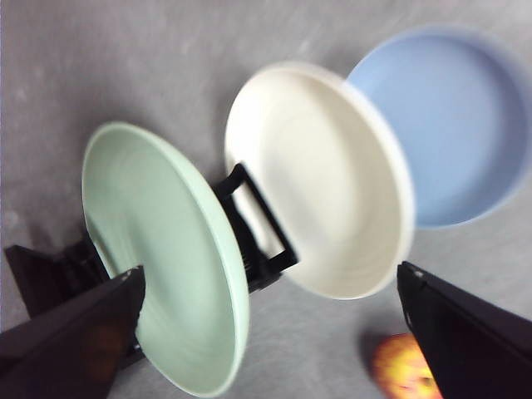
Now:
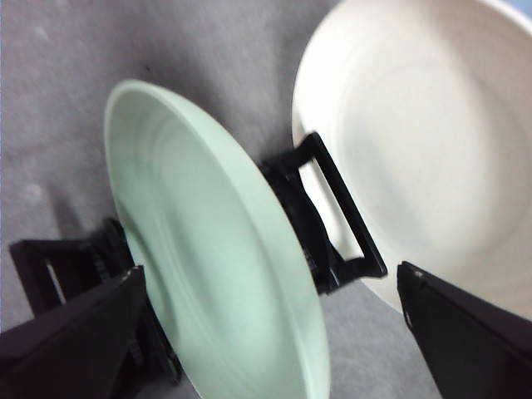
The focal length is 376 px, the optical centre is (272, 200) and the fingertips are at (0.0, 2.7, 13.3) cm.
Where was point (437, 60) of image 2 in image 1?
[316, 111]
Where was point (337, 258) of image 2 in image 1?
[265, 257]
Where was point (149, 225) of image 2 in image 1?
[113, 237]
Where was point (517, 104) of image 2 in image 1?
[360, 135]
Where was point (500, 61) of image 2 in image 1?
[347, 110]
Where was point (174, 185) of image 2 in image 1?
[136, 200]
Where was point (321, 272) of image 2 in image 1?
[253, 270]
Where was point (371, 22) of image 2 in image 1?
[273, 88]
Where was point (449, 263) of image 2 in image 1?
[339, 248]
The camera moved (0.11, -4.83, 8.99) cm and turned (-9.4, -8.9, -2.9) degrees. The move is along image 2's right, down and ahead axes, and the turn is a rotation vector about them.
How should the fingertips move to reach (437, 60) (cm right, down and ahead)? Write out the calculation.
Same point in image 1: (316, 111)
Lens distortion: small
With the camera's turn undone = (316, 111) rotated by (9.4, 8.9, 2.9) degrees = (388, 42)
Disparity in x = 388 - 437 = -49 px
Pixels from centre = 388 - 272 = 116 px
Depth = (focal length * move right - pixels from centre * move ahead) / disparity = (376 * 0.11 - 116 * 8.99) / (-49) = (41.36 - 1042.84) / (-49) = -1001.48 / (-49) = 20.4 cm
Right of the camera = (x - centre x) * depth / focal length = (437 - 272) * 20.4 / 376 = 9.0 cm
Down from the camera = (y - centre y) * depth / focal length = (60 - 200) * 20.4 / 376 = -7.6 cm
From the fingertips = (right, down, depth) - fingertips = (9.0, -7.6, 20.4) - (0.0, 2.7, 13.3) = (9.0, -10.3, 7.1) cm
Between the fingers? no
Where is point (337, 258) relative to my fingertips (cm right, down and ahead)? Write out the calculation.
Same point in image 1: (265, 257)
Lens distortion: small
With the camera's turn undone = (265, 257) rotated by (9.4, 8.9, 2.9) degrees = (322, 196)
Disparity in y = 196 - 258 = -62 px
Pixels from centre = 196 - 200 = -4 px
Depth = (focal length * move down - pixels from centre * move ahead) / disparity = (376 * (-4.83) - (-4) * 8.99) / (-62) = (-1816.08 - (-35.96)) / (-62) = -1780.12 / (-62) = 28.7 cm
Right of the camera = (x - centre x) * depth / focal length = (337 - 272) * 28.7 / 376 = 5.0 cm
Down from the camera = (y - centre y) * depth / focal length = (258 - 200) * 28.7 / 376 = 4.4 cm
From the fingertips = (right, down, depth) - fingertips = (5.0, 4.4, 28.7) - (0.0, 2.7, 13.3) = (5.0, 1.7, 15.4) cm
Between the fingers? no
